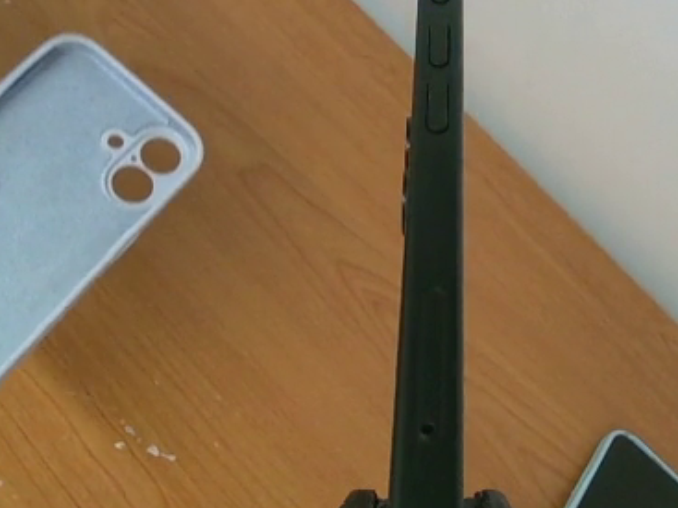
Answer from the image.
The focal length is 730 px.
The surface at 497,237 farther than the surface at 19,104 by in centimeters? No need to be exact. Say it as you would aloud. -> twenty-four centimetres
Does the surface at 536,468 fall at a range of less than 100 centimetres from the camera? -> yep
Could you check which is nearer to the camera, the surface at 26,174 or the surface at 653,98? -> the surface at 26,174
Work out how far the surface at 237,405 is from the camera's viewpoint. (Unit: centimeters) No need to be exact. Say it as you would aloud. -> forty-one centimetres
